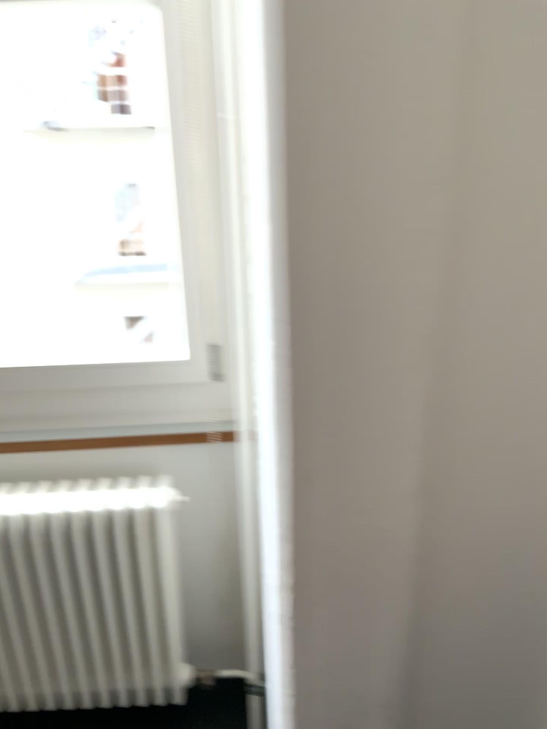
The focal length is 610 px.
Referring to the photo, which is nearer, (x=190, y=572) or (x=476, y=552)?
(x=476, y=552)

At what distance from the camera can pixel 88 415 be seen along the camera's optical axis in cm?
146

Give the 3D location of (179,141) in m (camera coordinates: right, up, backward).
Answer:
(-0.19, 0.46, -1.27)

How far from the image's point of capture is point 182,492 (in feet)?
5.03

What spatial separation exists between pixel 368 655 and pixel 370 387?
0.49 m

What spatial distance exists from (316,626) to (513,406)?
0.47m

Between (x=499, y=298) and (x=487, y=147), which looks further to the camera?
(x=499, y=298)

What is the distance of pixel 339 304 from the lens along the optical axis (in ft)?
2.66

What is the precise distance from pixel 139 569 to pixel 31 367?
53cm

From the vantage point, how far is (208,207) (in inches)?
51.0

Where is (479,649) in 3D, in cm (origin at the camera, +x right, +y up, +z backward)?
(36, -50, -108)

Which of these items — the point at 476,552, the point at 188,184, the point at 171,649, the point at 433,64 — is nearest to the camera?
the point at 433,64

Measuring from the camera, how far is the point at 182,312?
54.1 inches

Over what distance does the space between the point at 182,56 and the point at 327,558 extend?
3.24ft

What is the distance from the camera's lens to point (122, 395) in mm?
1448

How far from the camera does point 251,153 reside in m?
1.23

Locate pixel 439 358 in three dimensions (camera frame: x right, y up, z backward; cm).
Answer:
(23, 1, -86)

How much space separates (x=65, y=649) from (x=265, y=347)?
3.20 feet

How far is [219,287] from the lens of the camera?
4.39 feet

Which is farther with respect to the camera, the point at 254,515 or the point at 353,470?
the point at 254,515

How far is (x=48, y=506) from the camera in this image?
1.37 metres

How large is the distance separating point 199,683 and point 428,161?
5.05 ft

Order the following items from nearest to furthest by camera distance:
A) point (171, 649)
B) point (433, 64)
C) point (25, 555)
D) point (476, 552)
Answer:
1. point (433, 64)
2. point (476, 552)
3. point (25, 555)
4. point (171, 649)
